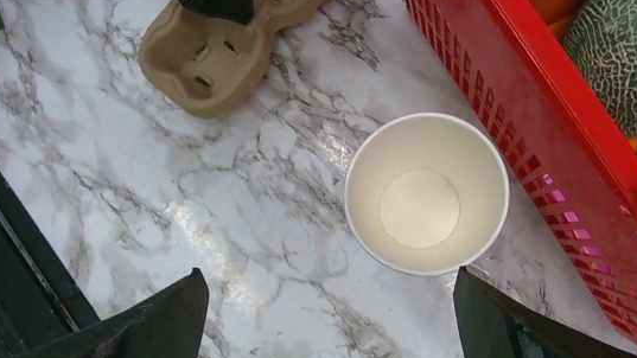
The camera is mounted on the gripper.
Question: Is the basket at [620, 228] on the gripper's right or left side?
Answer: The basket is positioned to the gripper's right.

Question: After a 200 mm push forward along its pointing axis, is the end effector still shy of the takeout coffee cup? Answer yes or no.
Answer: No.

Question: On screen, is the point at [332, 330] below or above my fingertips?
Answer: The point at [332, 330] appears below the fingertips in the shot.

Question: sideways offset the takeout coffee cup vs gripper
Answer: The lateral move that lines the hand up with the takeout coffee cup is 68 mm right.

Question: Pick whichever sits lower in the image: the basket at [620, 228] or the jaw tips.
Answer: In the image, the jaw tips appear lower than the basket at [620, 228].

